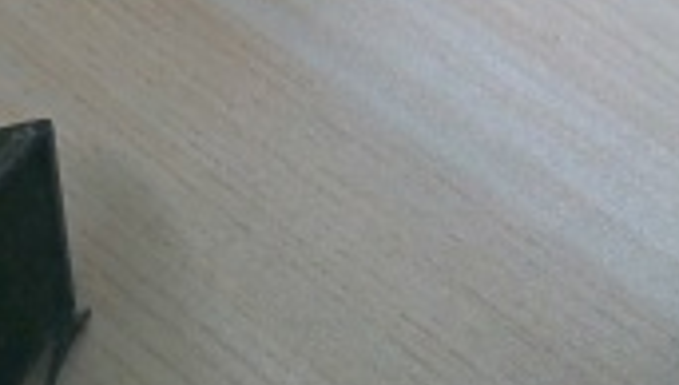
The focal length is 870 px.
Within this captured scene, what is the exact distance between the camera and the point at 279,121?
0.11 m

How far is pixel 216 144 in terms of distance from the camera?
0.11m

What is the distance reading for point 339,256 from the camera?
101 millimetres

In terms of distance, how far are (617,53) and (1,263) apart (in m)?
0.08

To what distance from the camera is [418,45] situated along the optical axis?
11.1cm

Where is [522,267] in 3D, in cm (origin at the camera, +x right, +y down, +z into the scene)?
(2.1, 0.8, 9.9)

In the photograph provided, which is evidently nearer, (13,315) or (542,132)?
(13,315)

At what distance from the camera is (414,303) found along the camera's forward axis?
0.323 ft

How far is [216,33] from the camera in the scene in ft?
0.37

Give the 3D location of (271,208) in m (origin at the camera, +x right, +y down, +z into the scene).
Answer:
(-0.008, 0.002, 0.104)

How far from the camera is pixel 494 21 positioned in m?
0.11

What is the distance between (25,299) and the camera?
0.08m

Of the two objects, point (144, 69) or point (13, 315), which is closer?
point (13, 315)

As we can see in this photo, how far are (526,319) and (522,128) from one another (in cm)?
2.4

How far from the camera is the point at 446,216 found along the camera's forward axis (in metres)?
0.10

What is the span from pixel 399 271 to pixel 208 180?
0.03 meters

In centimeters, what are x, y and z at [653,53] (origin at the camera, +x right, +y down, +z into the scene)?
(4.1, -1.8, 10.9)

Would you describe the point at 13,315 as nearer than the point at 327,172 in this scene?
Yes

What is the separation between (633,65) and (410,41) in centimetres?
2.9

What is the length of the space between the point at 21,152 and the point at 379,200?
1.65 inches

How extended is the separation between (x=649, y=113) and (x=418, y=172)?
0.03 meters
